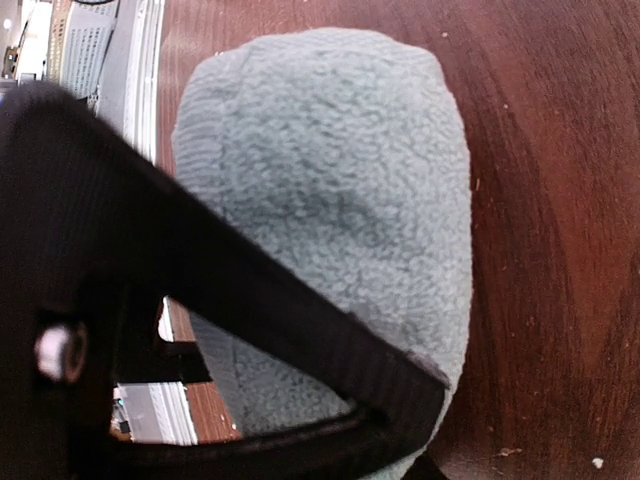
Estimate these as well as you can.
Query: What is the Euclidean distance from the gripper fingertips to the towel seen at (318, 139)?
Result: 8.1 cm
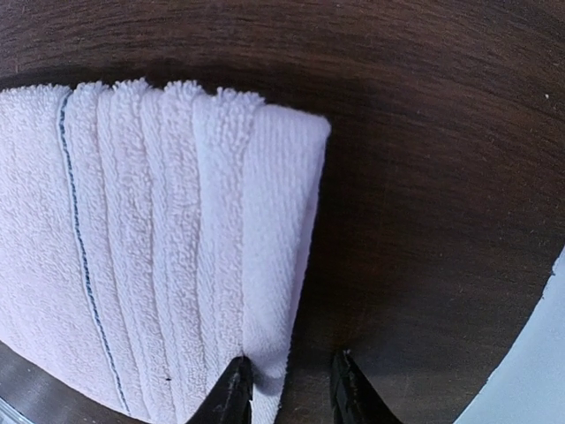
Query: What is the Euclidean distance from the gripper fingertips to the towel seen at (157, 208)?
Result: 6.8 cm
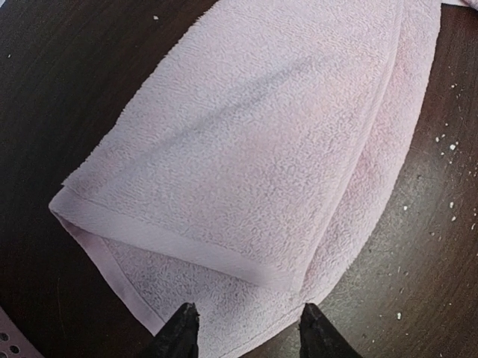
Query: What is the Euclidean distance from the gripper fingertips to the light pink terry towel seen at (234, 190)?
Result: 6.7 cm
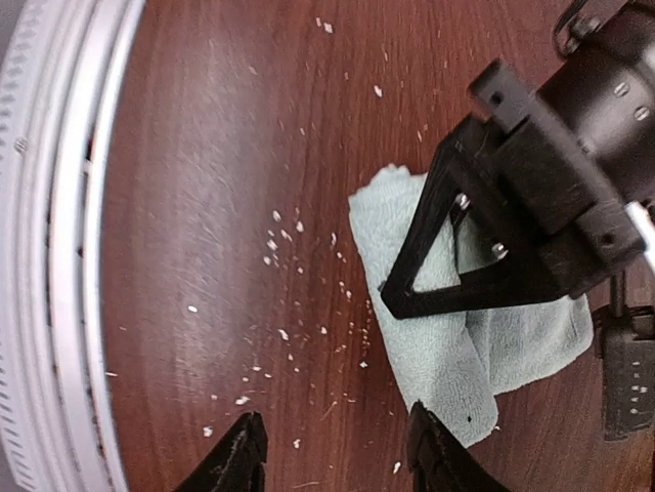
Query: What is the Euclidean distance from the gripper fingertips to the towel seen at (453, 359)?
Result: 7.4 cm
